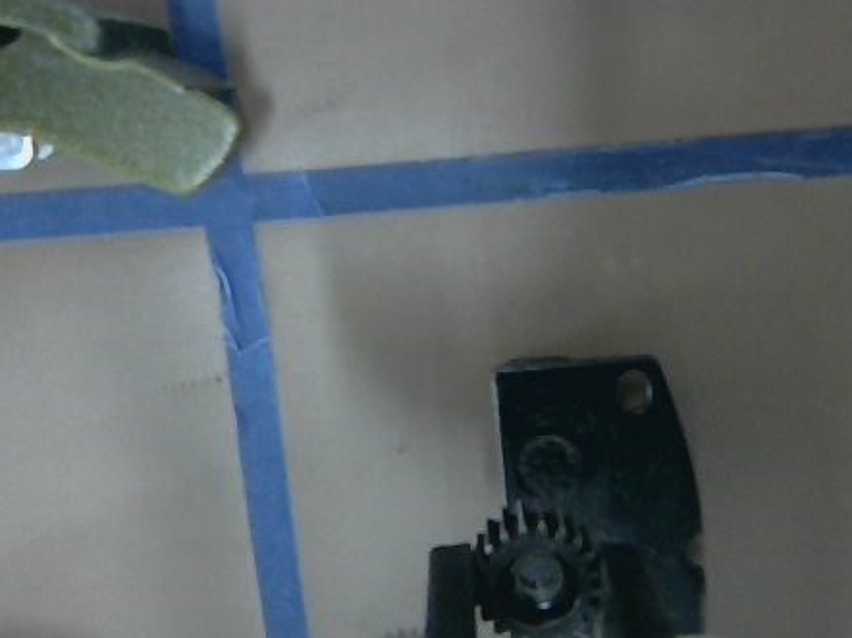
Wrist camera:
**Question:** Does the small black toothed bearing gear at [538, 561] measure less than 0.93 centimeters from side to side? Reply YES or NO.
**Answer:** NO

